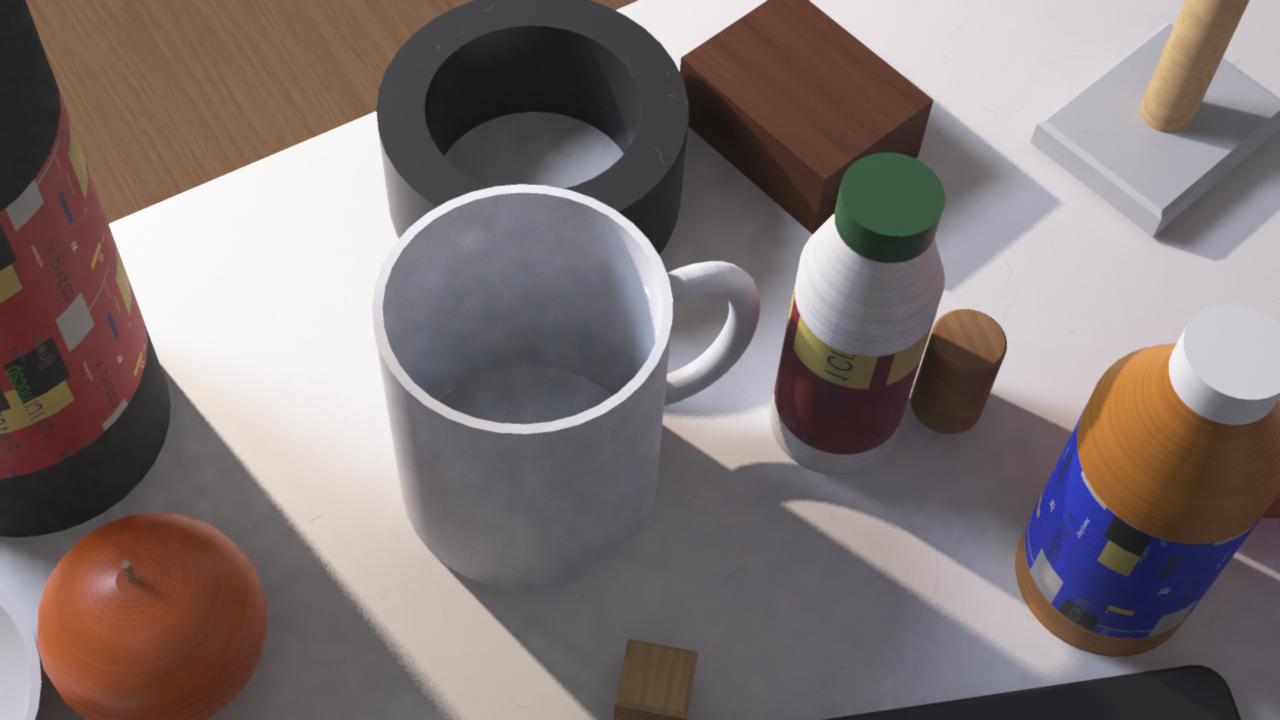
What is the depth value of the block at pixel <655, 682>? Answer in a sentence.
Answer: That's 0.526m.
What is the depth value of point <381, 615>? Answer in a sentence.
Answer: That's 0.558m.
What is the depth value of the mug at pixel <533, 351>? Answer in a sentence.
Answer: That's 0.597m.
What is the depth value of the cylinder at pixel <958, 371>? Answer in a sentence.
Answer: That's 0.568m.
